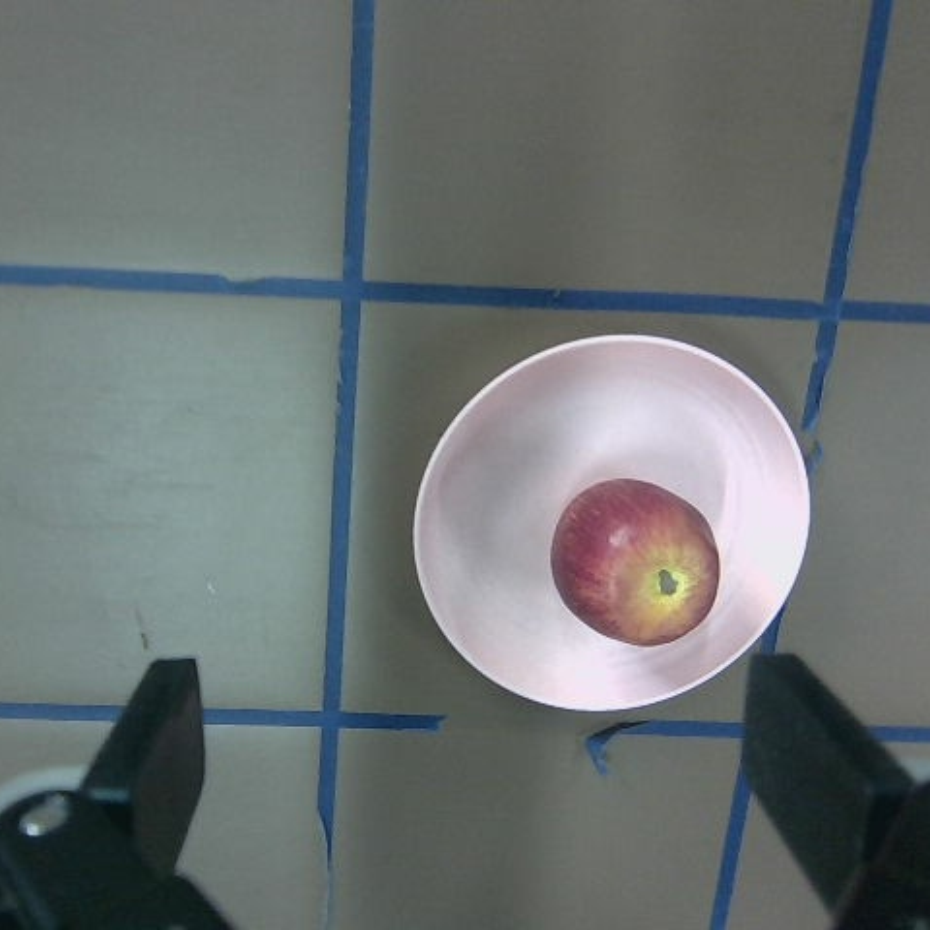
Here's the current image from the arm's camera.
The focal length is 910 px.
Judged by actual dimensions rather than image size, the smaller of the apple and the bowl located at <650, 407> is the apple.
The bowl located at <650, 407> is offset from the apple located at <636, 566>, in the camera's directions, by 2 centimetres to the right, 7 centimetres up and 5 centimetres forward.
